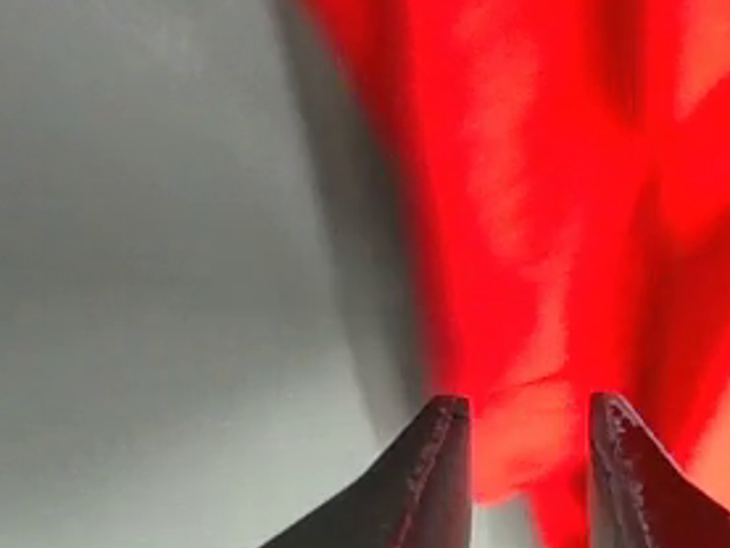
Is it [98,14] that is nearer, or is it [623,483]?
[623,483]

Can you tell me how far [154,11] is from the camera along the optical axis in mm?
128

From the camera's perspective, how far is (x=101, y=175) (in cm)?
13.3

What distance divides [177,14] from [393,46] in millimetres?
26

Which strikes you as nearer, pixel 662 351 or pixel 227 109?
pixel 227 109

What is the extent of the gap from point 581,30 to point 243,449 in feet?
0.262

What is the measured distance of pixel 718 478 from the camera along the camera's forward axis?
19.1cm

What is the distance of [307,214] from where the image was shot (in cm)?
15.0

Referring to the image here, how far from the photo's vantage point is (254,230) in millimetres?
147

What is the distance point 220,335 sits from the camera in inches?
5.93

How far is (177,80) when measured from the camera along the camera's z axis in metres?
0.133

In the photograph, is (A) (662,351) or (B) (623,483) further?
(A) (662,351)

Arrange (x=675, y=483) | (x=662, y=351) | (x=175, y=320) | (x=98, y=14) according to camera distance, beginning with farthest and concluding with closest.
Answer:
(x=662, y=351) > (x=175, y=320) > (x=98, y=14) > (x=675, y=483)

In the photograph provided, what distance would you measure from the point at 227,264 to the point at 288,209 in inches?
0.45

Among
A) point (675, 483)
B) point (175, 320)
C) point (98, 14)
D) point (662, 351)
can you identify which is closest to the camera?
point (675, 483)

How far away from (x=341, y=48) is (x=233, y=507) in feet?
0.243

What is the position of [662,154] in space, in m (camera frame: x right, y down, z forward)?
(0.046, -0.019, 0.155)

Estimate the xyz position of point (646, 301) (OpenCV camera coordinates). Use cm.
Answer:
(4.7, 0.5, 16.8)

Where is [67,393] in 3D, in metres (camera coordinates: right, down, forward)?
(-0.038, 0.016, 0.142)

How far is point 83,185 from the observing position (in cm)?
13.2

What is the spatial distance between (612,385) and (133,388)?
7.8 centimetres

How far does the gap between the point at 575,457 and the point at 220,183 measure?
0.080m

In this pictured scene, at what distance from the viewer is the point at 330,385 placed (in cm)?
16.5
